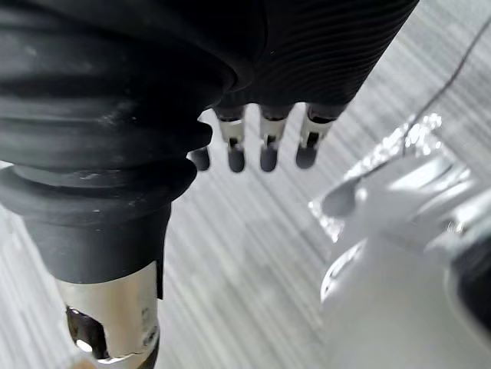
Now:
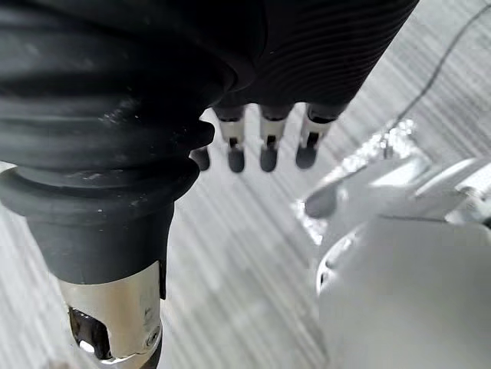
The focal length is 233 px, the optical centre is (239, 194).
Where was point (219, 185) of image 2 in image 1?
[236, 184]
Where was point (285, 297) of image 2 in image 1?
[302, 293]
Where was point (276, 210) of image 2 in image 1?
[293, 208]
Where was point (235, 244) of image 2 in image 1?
[254, 241]
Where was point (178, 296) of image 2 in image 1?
[200, 289]
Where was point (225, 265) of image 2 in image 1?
[244, 261]
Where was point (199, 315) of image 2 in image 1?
[220, 307]
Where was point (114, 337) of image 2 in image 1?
on the gripper
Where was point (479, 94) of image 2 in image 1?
out of view
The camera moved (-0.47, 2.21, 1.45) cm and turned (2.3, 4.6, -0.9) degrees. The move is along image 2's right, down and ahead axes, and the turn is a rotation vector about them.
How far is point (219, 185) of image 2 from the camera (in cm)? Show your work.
Same point in image 1: (236, 184)
Lens distortion: small
Corrected for the turn = (236, 184) rotated by (-2.3, -4.6, 0.9) degrees = (217, 193)
Shift in y = 193 − 185 = 8 px, too small to triangulate
Estimated depth ≈ 64.7 cm
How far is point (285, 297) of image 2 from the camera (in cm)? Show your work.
Same point in image 1: (302, 293)
Lens distortion: small
Corrected for the turn = (302, 293) rotated by (-2.3, -4.6, 0.9) degrees = (282, 303)
Shift in y = 303 − 297 = 6 px, too small to triangulate
Estimated depth ≈ 59.1 cm
